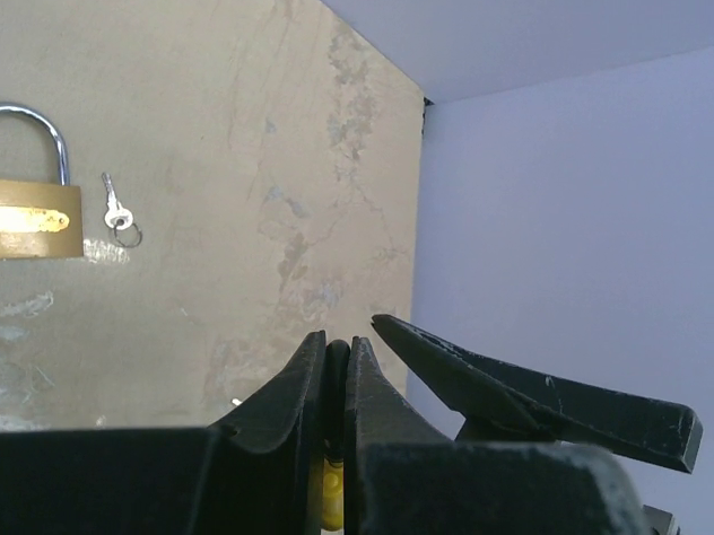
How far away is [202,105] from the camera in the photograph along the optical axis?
405mm

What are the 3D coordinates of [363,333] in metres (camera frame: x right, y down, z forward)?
(0.009, 0.094, 0.627)

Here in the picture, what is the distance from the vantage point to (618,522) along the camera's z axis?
29 mm

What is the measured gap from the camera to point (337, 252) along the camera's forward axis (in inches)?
22.54

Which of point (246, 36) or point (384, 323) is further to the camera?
point (246, 36)

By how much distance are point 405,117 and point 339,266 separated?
0.289 m

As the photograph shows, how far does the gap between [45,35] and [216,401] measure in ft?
1.061

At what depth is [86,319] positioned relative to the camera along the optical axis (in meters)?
0.330

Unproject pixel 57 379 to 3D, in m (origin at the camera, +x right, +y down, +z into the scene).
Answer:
(-0.215, 0.081, 0.315)

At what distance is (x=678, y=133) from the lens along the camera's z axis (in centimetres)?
59.1

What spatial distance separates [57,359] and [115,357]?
1.63 inches

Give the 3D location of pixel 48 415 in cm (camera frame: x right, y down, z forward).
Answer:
(-21.9, 10.5, 31.0)

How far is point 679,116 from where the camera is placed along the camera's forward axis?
59.2cm

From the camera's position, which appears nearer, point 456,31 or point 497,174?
point 456,31

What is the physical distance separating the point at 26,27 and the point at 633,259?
70.1 centimetres

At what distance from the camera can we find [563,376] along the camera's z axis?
646 mm

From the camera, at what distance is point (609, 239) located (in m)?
0.628

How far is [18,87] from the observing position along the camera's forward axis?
293 mm

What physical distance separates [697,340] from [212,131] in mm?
637

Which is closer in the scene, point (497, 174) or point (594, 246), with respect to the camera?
point (594, 246)

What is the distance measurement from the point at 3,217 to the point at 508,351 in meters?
0.646

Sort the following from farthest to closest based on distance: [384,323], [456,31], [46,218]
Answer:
1. [456,31]
2. [46,218]
3. [384,323]

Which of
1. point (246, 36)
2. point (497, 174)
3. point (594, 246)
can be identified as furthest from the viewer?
point (497, 174)
